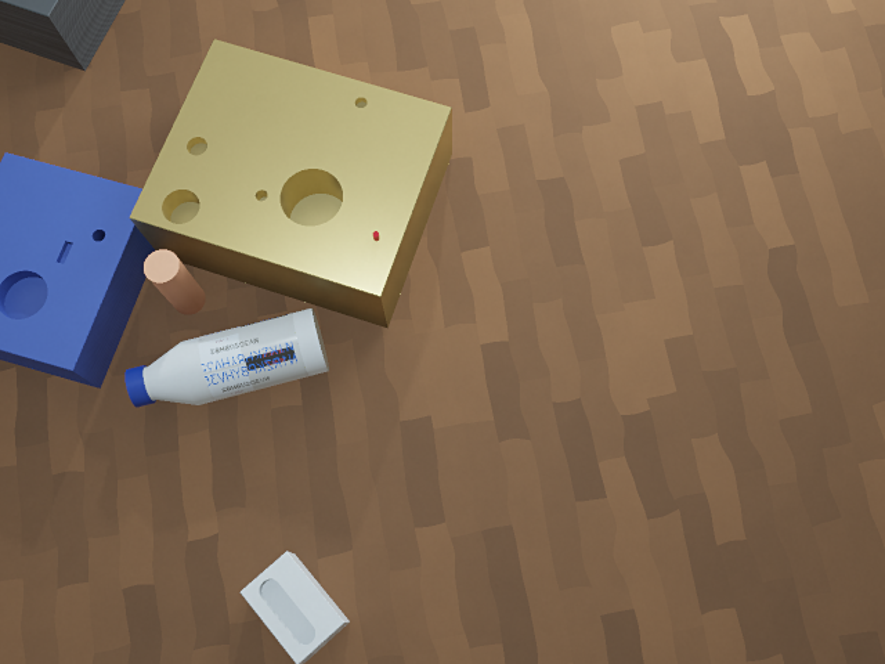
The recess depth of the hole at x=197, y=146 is 0.9 cm.
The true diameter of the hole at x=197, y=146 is 1.6 cm.
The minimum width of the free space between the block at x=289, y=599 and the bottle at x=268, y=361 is 12.4 cm.
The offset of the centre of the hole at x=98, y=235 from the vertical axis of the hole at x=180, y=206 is 6.9 cm.
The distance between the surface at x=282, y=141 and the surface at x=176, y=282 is 13.4 cm.
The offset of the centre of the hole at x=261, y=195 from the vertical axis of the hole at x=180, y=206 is 6.1 cm.
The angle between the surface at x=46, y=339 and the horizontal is 0 deg.
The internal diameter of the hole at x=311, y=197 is 4.8 cm.
